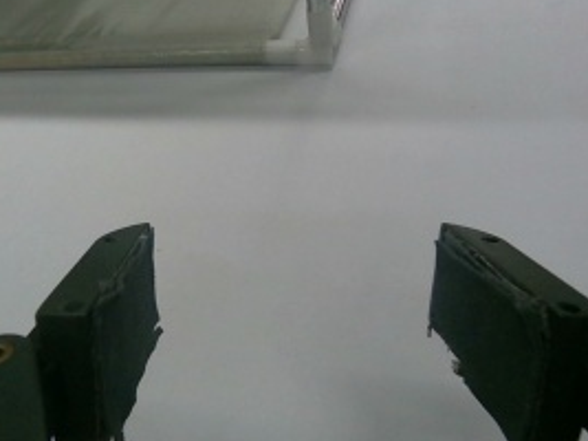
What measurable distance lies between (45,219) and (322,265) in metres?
0.12

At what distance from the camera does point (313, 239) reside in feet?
0.56

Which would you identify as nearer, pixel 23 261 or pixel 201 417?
pixel 201 417

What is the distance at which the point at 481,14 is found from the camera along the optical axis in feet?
0.82

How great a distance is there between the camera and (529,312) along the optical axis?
72 millimetres

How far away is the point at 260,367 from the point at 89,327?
8.6 centimetres

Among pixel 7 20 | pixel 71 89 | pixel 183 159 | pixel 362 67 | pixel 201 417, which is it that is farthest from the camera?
pixel 7 20

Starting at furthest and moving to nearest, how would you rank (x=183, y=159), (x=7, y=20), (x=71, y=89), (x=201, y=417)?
(x=7, y=20)
(x=71, y=89)
(x=183, y=159)
(x=201, y=417)

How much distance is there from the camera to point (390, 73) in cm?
22.8

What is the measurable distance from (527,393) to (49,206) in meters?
0.19

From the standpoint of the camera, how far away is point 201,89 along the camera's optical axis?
9.47 inches

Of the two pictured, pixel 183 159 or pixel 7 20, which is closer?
pixel 183 159

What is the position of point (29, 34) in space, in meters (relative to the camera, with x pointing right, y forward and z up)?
(-0.176, 0.305, 0.124)

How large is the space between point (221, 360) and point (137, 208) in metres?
0.08

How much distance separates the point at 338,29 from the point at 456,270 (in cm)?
18.7

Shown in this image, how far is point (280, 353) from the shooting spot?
146mm

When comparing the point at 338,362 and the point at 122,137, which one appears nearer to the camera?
the point at 338,362

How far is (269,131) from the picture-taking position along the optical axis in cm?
21.3

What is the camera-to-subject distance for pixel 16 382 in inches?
2.28

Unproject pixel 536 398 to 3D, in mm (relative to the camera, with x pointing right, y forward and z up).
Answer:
(35, 72, -26)

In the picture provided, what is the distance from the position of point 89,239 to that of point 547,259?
16.3cm

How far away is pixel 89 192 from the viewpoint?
20.2 centimetres

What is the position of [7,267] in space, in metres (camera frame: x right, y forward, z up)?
(-0.114, 0.180, -0.019)
